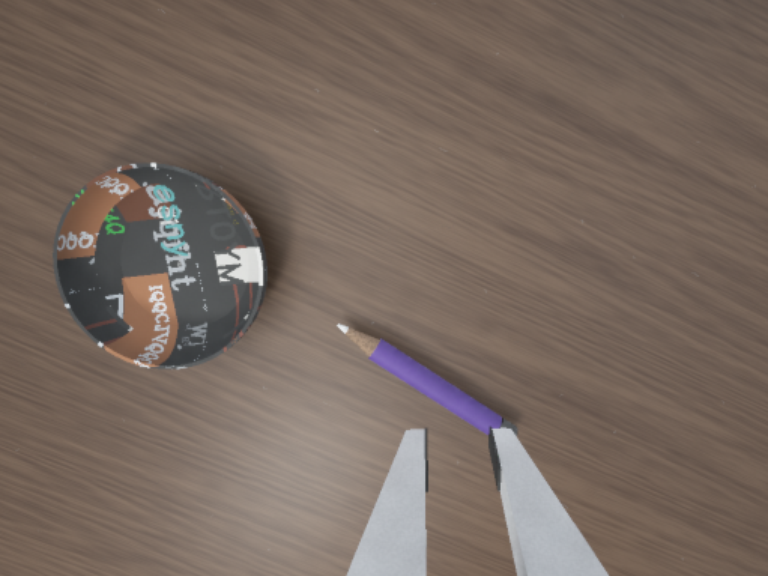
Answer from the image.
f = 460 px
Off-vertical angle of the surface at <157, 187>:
44°
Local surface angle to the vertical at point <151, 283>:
90°
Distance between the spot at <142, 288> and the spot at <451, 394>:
195 mm
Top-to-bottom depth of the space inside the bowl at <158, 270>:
28 mm
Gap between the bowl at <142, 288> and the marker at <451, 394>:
44 mm
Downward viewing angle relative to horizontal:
80°
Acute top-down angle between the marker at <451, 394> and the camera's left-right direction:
33°
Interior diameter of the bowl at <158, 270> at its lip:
106 mm
